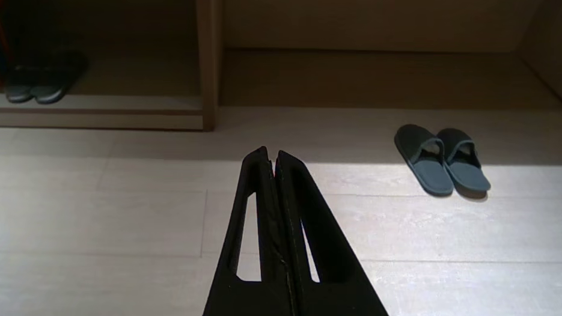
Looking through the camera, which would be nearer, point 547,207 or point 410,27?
point 547,207

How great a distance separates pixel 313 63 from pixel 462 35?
0.595 meters

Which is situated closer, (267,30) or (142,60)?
(142,60)

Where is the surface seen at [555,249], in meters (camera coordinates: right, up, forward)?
(0.637, -0.216, 0.954)

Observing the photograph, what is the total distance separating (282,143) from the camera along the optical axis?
1.147 m

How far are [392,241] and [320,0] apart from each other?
3.129 ft

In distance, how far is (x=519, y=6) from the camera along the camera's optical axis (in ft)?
5.024

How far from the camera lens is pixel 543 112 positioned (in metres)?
1.366

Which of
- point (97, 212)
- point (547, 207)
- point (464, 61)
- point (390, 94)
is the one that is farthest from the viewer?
point (464, 61)

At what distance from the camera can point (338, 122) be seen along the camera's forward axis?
49.53 inches

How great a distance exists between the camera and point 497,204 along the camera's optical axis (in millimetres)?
1048

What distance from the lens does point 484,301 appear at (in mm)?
834

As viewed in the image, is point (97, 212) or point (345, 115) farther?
point (345, 115)

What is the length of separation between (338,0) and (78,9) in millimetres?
963

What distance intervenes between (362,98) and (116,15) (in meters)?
0.947

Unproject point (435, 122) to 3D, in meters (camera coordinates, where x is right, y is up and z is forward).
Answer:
(0.486, 0.112, 1.292)

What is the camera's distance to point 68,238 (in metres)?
0.850

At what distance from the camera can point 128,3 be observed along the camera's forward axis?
4.552 feet

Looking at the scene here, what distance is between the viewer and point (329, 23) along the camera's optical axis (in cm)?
153.2

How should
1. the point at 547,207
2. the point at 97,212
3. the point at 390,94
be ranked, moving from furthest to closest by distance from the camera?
the point at 390,94 > the point at 547,207 > the point at 97,212

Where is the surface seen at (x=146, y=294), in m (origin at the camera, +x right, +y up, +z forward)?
(-0.278, -0.283, 0.767)

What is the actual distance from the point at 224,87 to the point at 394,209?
70.9 centimetres

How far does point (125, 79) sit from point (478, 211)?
1.094 m
